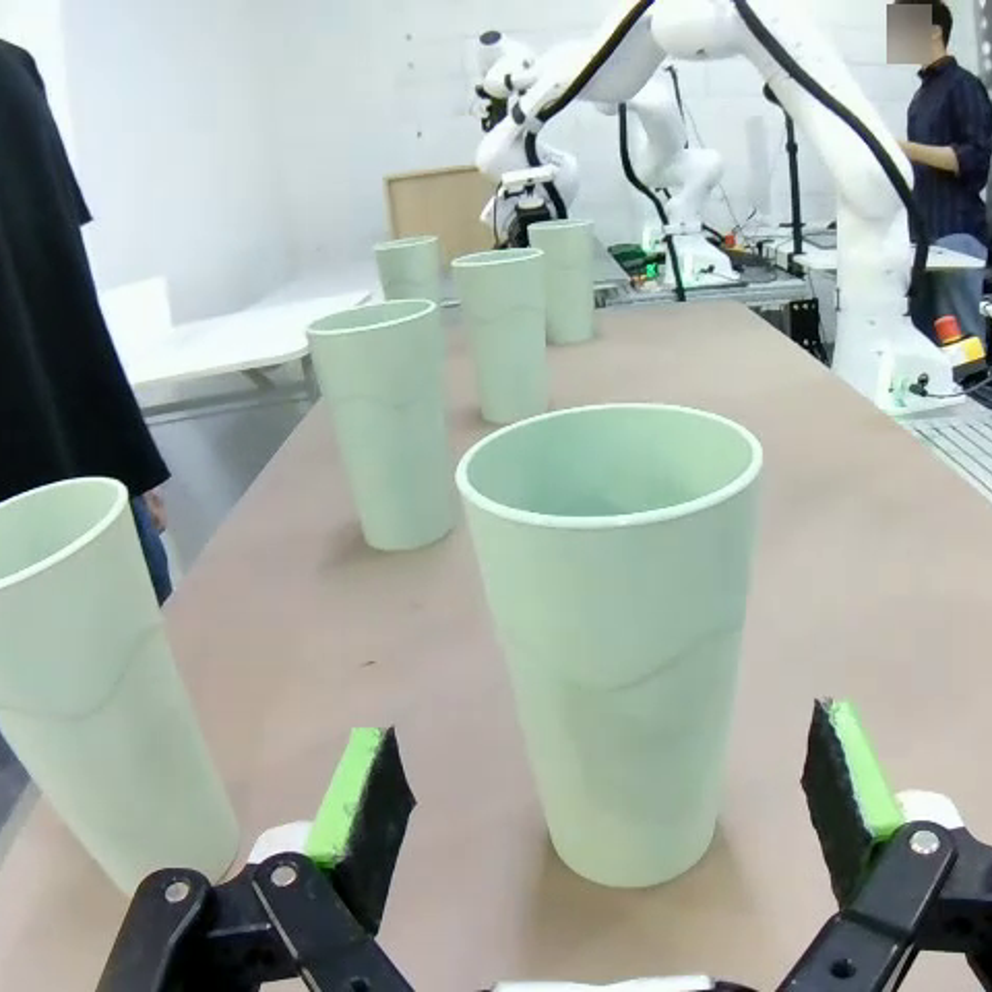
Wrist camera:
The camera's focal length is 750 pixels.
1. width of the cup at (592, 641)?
about 7.0 centimeters
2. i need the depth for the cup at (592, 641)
about 19.4 centimeters
